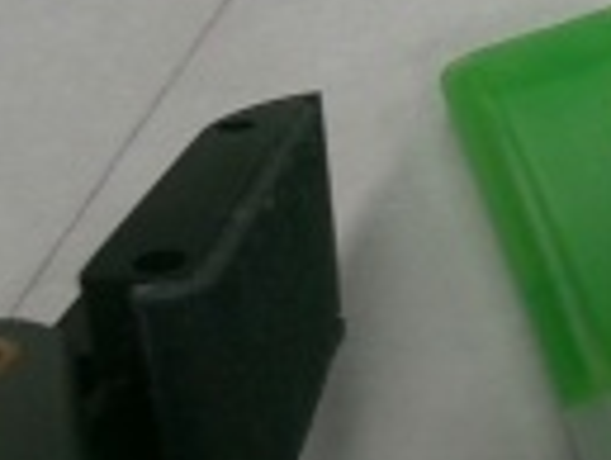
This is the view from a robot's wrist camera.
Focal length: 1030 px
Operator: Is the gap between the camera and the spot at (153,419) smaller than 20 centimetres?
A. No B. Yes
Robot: B. Yes
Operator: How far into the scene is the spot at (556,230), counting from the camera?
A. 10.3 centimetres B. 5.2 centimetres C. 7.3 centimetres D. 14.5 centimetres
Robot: A. 10.3 centimetres
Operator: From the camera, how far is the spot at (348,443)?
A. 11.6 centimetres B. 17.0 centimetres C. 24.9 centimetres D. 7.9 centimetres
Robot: A. 11.6 centimetres
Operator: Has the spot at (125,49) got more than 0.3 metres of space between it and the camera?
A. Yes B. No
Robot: B. No
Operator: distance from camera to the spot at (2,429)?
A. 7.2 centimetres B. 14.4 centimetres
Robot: A. 7.2 centimetres
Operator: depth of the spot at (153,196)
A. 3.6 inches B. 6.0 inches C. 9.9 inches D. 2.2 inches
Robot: A. 3.6 inches
